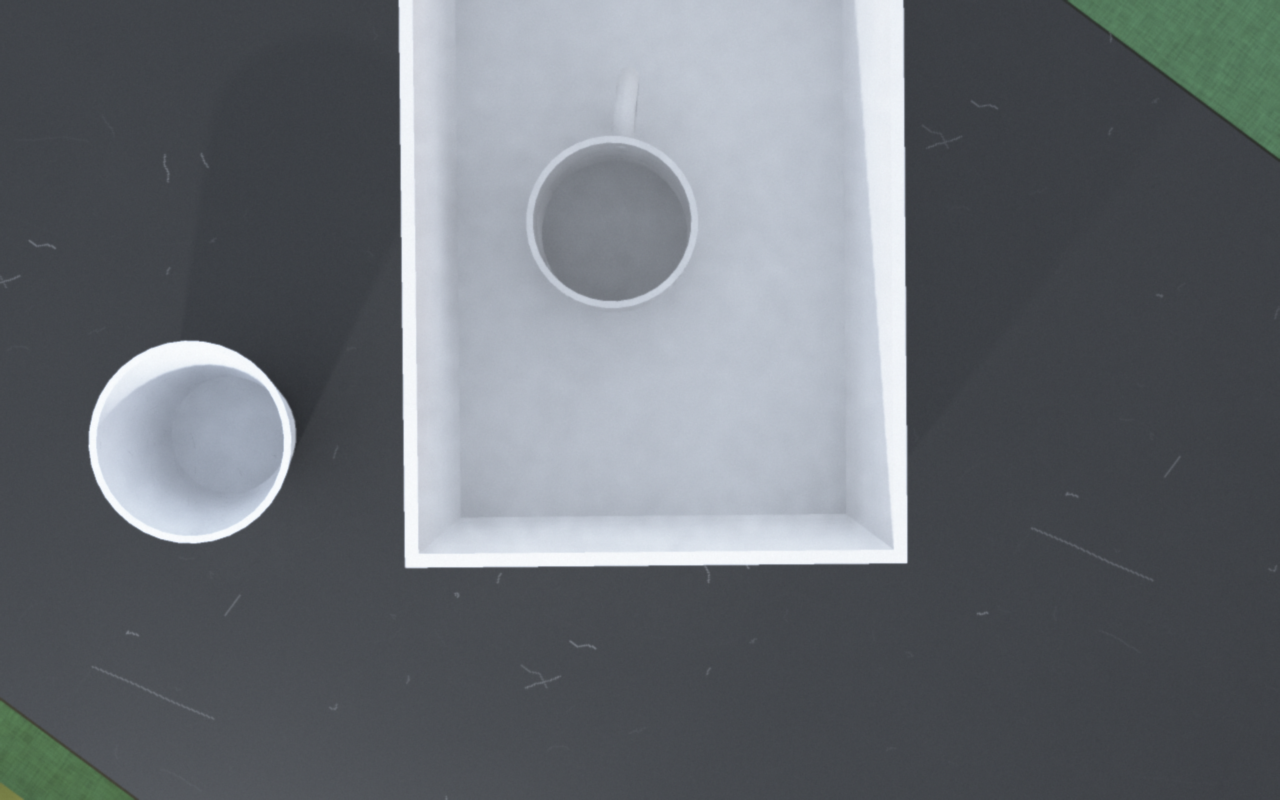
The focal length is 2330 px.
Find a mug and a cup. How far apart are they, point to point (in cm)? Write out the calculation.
Mug: pixel (613, 216), depth ≈ 113.7 cm
Cup: pixel (191, 441), depth ≈ 114.2 cm
Offset in the image plane ≈ 23.5 cm
Depth offset = 114.2 - 113.7 = 0.5 cm
Total distance = √(offset in the image plane² + depth offset²) = √(23.5² + 0.5²) = 23.5 cm
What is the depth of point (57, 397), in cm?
114.6
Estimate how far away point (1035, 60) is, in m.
1.143
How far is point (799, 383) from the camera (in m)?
1.143
